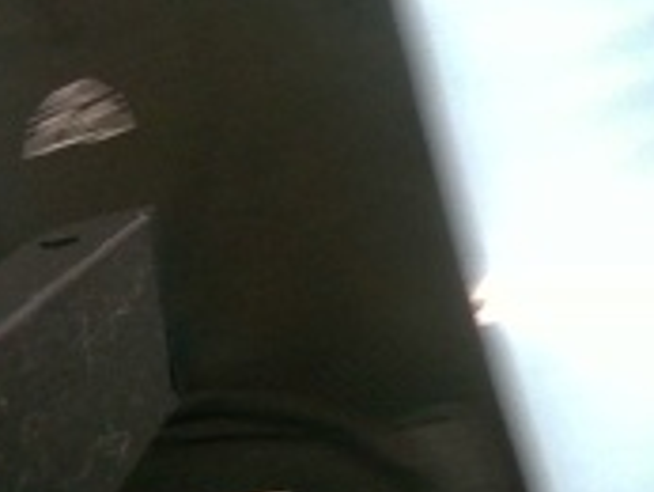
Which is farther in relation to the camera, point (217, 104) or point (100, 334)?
point (217, 104)

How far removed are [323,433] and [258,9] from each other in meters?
0.084

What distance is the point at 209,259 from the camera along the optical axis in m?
0.146

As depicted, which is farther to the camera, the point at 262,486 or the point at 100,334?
the point at 262,486

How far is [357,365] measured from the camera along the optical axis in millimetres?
137

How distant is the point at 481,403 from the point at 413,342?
1.5 cm

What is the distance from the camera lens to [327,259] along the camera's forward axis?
5.70 inches

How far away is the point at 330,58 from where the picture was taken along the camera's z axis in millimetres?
162

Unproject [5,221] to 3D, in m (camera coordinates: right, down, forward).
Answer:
(-0.053, -0.004, 0.156)

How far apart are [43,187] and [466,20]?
9.8cm

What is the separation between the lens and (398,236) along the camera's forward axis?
0.147 m

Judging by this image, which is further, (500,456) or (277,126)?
(277,126)

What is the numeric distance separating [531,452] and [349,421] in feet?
0.158

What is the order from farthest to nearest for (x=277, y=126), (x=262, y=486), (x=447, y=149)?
(x=447, y=149) → (x=277, y=126) → (x=262, y=486)

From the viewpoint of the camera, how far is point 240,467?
131 mm

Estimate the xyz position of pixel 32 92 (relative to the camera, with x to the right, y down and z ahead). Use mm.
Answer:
(-51, -27, 162)

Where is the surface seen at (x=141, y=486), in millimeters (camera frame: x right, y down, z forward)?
(-27, 37, 132)

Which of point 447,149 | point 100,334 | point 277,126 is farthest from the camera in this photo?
point 447,149

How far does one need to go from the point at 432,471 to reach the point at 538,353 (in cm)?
4.6

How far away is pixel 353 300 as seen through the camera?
0.463ft

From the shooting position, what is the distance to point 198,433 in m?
0.134

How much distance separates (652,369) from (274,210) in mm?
85

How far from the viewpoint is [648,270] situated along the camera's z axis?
0.171 meters
